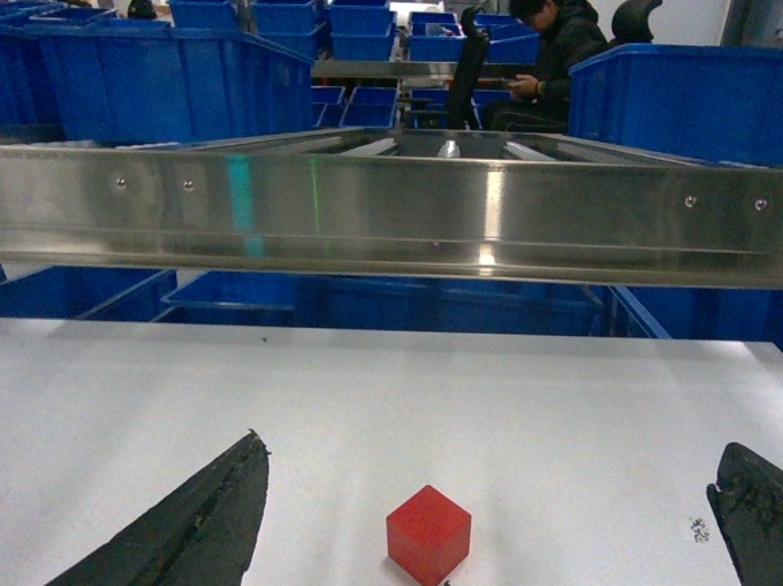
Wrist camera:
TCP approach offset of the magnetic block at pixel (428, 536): 12.0 cm
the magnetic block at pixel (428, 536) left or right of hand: left
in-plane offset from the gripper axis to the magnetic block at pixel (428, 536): 1.7 cm left, 17.0 cm down
